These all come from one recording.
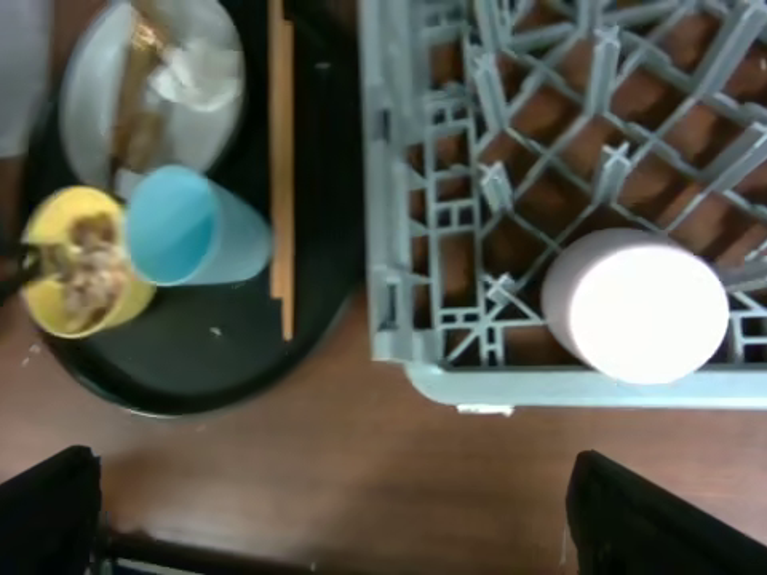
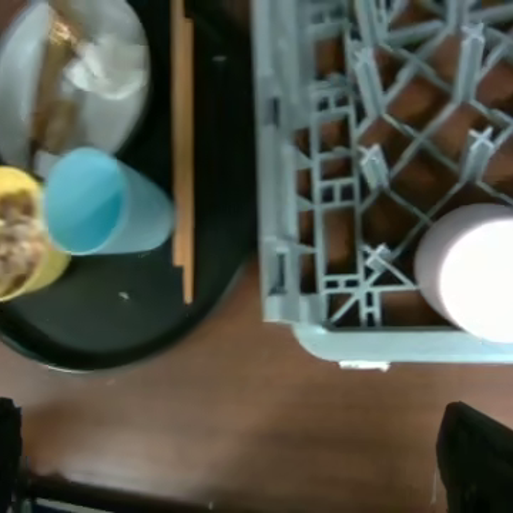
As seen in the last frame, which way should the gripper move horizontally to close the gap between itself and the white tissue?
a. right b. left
b.
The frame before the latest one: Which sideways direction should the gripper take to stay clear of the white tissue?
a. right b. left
a.
